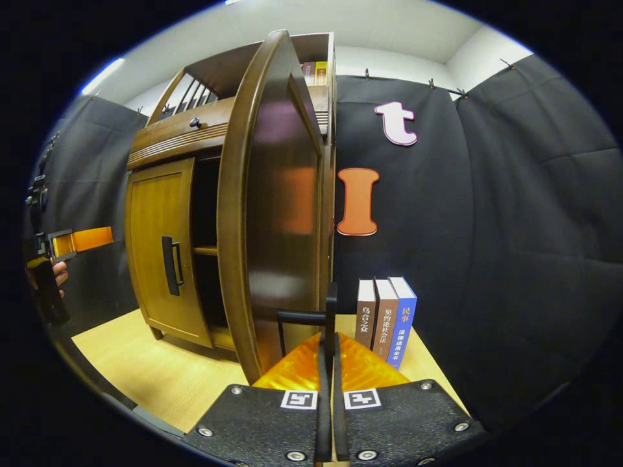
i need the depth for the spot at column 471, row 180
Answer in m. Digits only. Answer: 0.81
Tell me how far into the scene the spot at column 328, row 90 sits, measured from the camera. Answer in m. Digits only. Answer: 0.34
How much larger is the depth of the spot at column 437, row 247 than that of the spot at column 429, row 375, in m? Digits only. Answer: 0.49
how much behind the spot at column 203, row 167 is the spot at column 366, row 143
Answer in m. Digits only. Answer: 0.45
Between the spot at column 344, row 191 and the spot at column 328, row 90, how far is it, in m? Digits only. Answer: 0.60
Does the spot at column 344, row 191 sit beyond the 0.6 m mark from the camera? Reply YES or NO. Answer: YES
